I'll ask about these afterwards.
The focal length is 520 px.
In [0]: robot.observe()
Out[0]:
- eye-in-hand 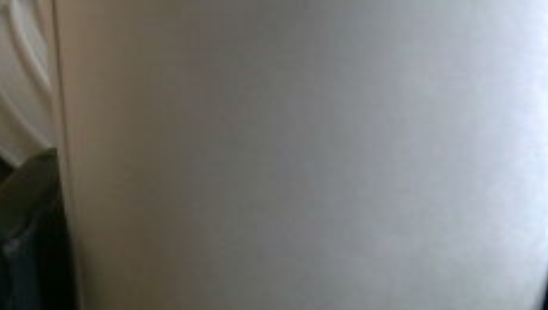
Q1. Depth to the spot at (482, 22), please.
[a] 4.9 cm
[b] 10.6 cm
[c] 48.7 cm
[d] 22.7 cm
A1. a

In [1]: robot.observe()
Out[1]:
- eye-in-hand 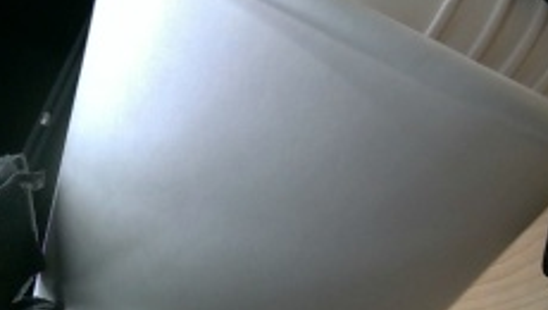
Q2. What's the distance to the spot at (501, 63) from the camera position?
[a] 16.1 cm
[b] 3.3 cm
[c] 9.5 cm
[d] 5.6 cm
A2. a

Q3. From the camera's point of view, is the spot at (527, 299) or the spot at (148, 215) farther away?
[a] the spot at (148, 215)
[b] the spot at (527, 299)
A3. b

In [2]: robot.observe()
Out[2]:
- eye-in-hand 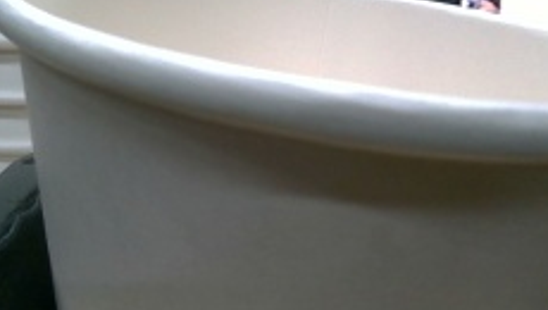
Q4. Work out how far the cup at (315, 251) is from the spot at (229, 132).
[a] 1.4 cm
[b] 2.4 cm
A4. a

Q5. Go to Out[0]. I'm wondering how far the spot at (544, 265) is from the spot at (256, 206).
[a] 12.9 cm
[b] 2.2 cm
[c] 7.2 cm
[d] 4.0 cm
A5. d

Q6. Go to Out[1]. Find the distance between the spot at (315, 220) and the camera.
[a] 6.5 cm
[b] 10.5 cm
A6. a

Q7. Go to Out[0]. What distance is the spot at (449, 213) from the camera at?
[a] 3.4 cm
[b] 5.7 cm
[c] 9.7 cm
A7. b

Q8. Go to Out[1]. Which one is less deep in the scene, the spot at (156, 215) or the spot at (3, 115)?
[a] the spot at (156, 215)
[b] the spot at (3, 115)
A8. a

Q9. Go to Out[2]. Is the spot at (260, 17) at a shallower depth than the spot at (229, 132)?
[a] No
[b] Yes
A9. a

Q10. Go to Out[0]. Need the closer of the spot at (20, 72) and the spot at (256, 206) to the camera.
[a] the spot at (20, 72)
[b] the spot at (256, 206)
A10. b

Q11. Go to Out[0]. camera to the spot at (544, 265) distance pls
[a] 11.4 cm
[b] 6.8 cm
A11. b

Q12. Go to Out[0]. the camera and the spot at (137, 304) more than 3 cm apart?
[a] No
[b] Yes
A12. b

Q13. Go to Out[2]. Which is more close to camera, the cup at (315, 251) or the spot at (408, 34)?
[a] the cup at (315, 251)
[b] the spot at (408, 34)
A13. a

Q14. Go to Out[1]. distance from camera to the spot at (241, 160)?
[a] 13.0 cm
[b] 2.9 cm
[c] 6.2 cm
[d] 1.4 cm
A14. c

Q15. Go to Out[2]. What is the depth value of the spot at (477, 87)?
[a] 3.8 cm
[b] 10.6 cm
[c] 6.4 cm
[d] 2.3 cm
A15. b

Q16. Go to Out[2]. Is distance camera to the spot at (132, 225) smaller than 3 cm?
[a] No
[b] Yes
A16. a

